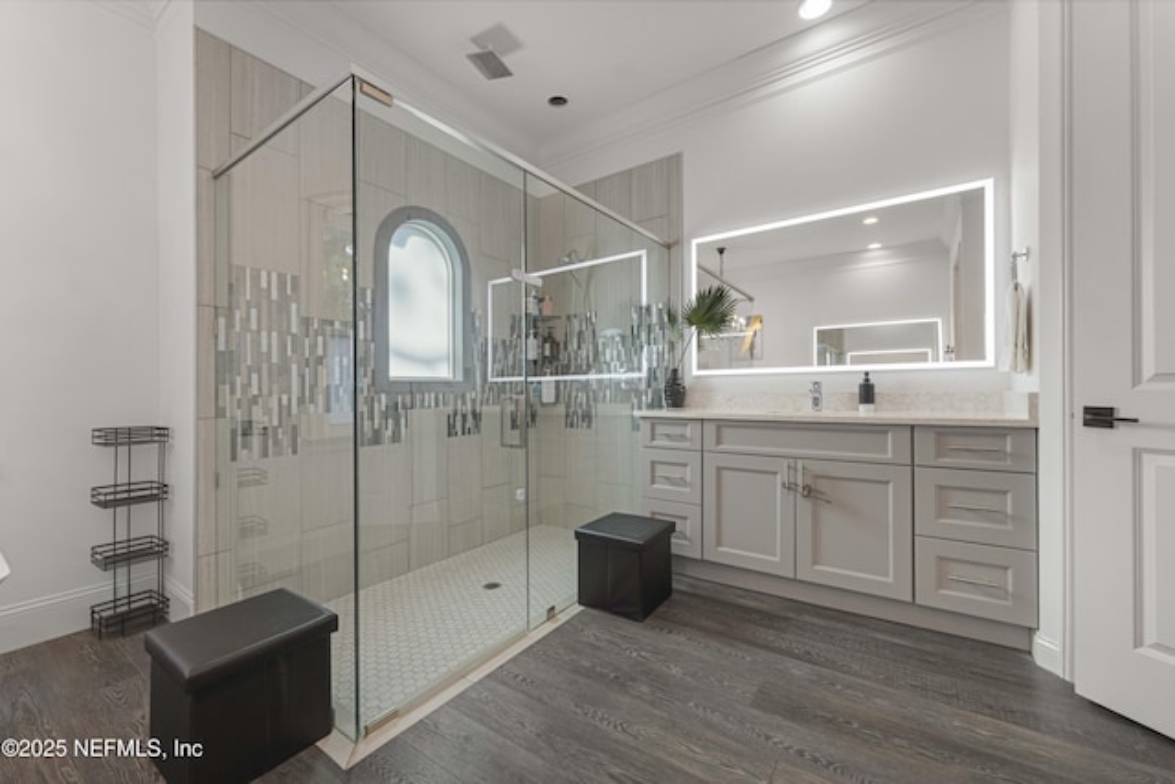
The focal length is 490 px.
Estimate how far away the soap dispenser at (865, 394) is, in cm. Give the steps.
Opposite edges: (866, 371), (866, 412)
Actual size: about 21.6 cm
Apparent size = 412 - 371 = 41 px
Depth = focal length * actual size / apparent size = 490 * 21.6 / 41 = 258.1 cm
